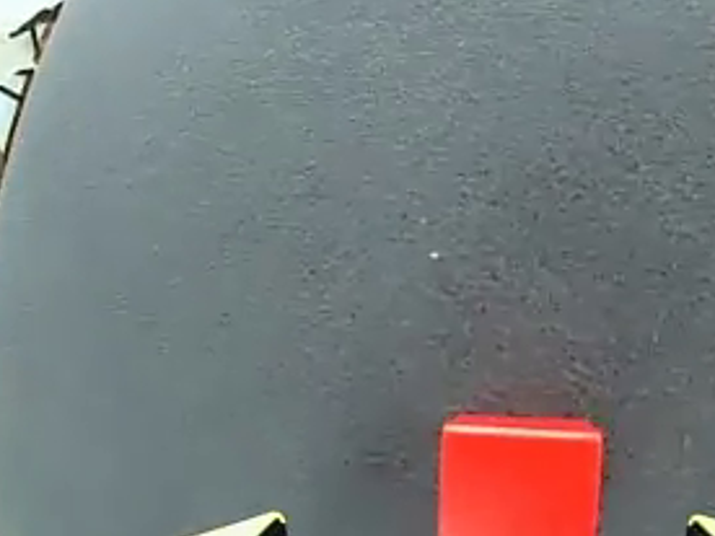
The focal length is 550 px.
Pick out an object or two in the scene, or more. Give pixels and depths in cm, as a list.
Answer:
- red cube (516, 498): 9.4 cm

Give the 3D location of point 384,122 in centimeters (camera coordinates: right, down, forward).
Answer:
(0.6, -4.1, 15.0)

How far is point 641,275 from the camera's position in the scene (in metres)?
0.12

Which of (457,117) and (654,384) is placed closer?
(654,384)

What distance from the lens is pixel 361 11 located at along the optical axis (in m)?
0.16

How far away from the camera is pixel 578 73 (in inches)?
5.33

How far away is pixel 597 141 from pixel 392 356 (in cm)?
7.8

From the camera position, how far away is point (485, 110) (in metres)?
0.14

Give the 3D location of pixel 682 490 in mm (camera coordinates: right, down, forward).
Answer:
(78, 55, 108)

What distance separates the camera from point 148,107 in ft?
0.59

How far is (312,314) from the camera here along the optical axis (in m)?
0.15

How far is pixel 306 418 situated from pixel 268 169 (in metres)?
0.07

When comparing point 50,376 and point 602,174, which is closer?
point 602,174

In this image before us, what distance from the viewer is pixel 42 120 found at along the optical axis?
20.2 centimetres

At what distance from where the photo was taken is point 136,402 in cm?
16.1

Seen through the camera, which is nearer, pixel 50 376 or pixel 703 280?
pixel 703 280

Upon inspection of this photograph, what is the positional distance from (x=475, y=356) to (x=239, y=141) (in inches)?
3.78
